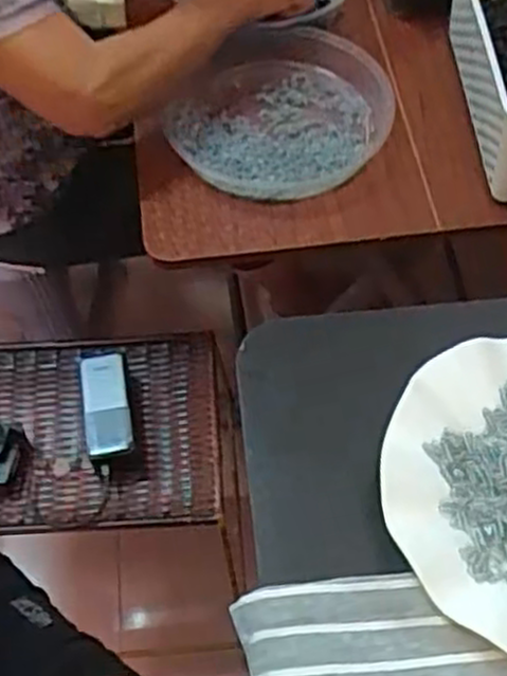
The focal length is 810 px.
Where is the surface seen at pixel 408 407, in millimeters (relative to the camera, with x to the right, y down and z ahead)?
(82, 38, 430)

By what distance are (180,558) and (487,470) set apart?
2.775 ft

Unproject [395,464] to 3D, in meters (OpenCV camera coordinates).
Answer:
(0.073, 0.067, 0.416)

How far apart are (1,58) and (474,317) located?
1.752 ft

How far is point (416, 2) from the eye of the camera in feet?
3.335

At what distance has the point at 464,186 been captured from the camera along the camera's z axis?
834 millimetres

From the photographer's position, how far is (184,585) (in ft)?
3.904

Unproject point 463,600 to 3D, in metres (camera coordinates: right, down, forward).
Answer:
(0.099, 0.124, 0.371)

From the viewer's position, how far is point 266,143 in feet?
2.875

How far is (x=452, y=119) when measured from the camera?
86.5 cm

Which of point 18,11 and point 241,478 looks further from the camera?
point 241,478

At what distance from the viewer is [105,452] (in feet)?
2.878

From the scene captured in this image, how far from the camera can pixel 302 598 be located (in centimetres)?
38.7

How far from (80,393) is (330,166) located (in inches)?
14.62

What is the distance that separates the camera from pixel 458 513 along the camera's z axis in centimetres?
40.6

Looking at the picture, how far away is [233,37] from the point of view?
3.061ft

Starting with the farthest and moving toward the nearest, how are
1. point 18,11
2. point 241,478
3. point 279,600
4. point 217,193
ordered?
1. point 241,478
2. point 217,193
3. point 18,11
4. point 279,600

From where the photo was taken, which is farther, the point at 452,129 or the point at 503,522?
the point at 452,129

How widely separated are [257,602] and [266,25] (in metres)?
0.727

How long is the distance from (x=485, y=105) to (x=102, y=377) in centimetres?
49.1

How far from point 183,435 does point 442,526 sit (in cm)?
56.8

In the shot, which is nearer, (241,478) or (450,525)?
(450,525)

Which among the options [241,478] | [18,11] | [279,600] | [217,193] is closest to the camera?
[279,600]
